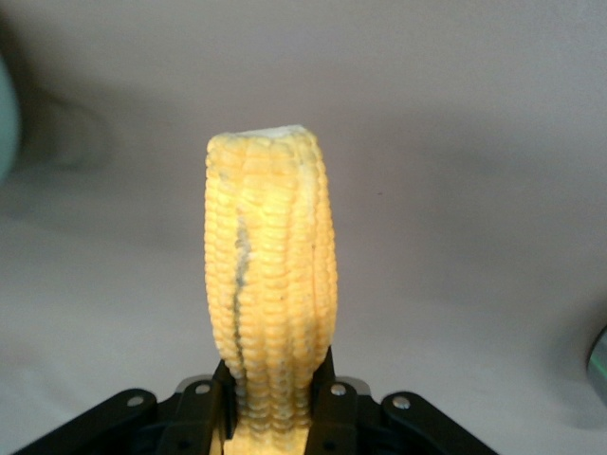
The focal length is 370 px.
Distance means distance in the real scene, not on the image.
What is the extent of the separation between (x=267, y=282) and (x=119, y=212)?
331 millimetres

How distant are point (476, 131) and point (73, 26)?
354 mm

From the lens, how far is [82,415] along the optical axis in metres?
0.103

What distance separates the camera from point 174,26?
296 millimetres

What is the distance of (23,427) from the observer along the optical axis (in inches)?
22.58

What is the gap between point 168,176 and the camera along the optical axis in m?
0.361

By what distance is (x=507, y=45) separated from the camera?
29.1 cm

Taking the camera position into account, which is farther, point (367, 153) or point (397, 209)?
point (397, 209)

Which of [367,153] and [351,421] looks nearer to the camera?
[351,421]

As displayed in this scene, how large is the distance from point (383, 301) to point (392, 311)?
0.69 inches

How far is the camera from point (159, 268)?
41.6 centimetres

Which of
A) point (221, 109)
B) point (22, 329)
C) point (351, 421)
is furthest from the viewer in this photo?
point (22, 329)

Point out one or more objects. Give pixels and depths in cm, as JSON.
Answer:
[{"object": "corn", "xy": [270, 276], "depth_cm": 11.1}]

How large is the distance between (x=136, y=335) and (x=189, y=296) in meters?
0.104

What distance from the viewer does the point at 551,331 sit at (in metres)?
0.432

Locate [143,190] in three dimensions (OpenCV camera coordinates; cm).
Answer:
(-16.4, -3.9, 37.0)

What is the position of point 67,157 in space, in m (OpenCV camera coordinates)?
(-0.233, -0.070, 0.357)

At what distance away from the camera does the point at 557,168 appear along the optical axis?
337 mm
